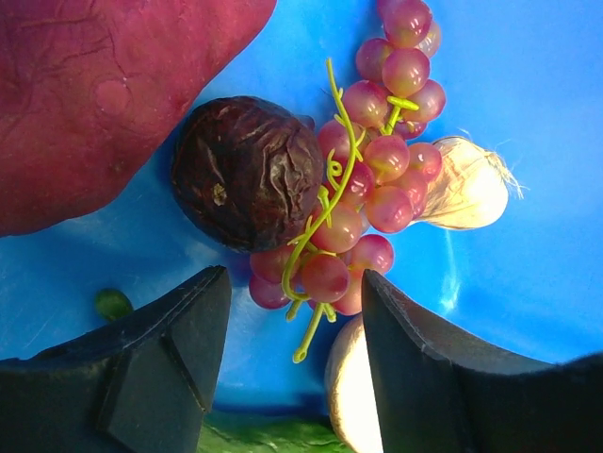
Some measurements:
What distance separates the dark wrinkled fruit at pixel (246, 174) from the camera? Give it in inches. Tell me briefly.

Approximately 4.5in.

Let me know the depth of the maroon sweet potato at pixel (44, 105). Give it in inches. Tell me briefly.

Somewhere near 3.1in.

Which is the more faraway one, the garlic bulb at pixel (467, 184) or the spot at (588, 287)? Tell me briefly.

The spot at (588, 287) is further.

Between the spot at (89, 303) and the spot at (489, 41), which is at greater depth? Tell me briefly.

The spot at (489, 41) is further.

am i right that the spot at (548, 168) is further from camera than the spot at (370, 112)
(yes/no)

yes

Nearer to camera: the spot at (336, 149), or the spot at (300, 82)? Tell me briefly.

The closer one is the spot at (336, 149).

